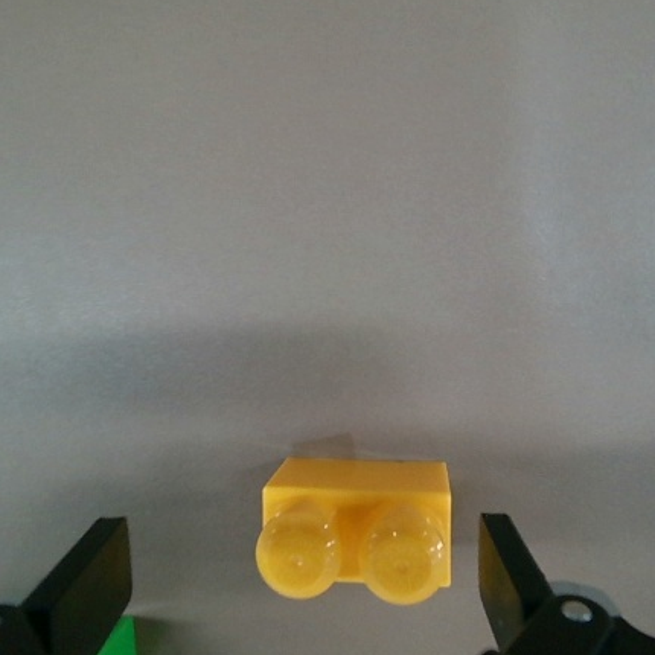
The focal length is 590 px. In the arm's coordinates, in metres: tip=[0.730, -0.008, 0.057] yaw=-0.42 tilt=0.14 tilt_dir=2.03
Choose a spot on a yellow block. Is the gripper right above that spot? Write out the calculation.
Yellow block: at (367, 521)
Spot straight below the gripper: (323, 492)
Error right in the image ≈ 0.014 m
Error up in the image ≈ -0.008 m
Image right, in the arm's axes = (cos(yaw), sin(yaw)) = (cos(-0.42), sin(-0.42)) = (0.913, -0.408)
Image up, in the arm's axes = (-sin(yaw), cos(yaw)) = (0.408, 0.913)
Move = error right * image right + error up * image up = 0.014 * (0.913, -0.408) + (-0.008) * (0.408, 0.913) = (0.010, -0.013) m
Goal = tip + move = (0.730, -0.008) + (0.010, -0.013) = (0.740, -0.021) m
Length of the move = sqrt(0.010^2 + (-0.013)^2) = 0.016 m
Lined up (within 0.02 m)? 0.016 < 0.02, so yes
